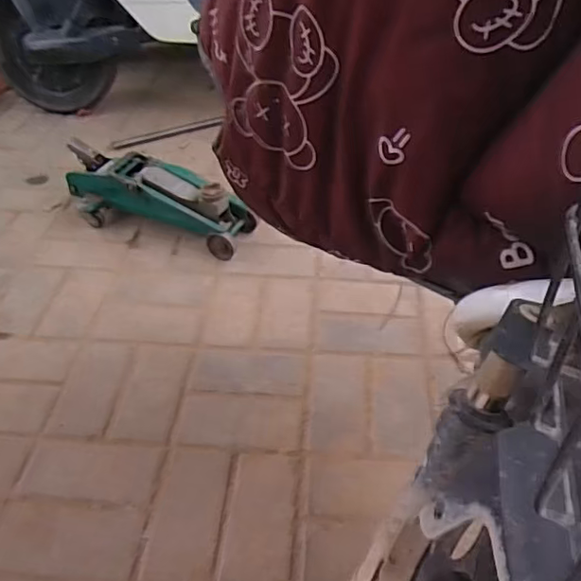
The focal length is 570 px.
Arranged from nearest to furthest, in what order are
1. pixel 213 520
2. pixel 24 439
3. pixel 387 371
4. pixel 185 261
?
pixel 213 520 < pixel 24 439 < pixel 387 371 < pixel 185 261

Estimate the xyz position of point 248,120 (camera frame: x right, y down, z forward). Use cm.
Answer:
(-4.7, -18.8, 63.0)

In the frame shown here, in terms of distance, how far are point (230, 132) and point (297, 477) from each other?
0.478 metres

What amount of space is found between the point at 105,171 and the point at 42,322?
0.364 meters

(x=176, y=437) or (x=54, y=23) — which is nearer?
(x=176, y=437)

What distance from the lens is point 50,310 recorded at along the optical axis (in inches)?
42.77

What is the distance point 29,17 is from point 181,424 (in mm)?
1297

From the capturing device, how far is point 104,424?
2.884 feet

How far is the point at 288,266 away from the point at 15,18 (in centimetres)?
118.0

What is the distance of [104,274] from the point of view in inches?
45.55

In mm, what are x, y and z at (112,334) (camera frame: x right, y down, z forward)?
(-324, 80, 1035)

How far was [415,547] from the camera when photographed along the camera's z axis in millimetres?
463

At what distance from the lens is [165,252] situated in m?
1.203

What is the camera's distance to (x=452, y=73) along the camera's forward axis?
473 mm

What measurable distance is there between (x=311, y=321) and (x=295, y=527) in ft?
1.291

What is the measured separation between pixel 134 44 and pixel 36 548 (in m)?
1.308

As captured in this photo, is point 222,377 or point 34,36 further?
point 34,36

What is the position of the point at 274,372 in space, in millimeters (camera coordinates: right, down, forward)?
(-26, 138, 960)

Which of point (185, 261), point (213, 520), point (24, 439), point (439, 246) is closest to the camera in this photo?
point (439, 246)

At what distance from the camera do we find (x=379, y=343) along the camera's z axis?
3.278ft

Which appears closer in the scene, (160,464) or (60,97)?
(160,464)

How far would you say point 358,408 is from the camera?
88.8cm

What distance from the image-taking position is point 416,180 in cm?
53.1
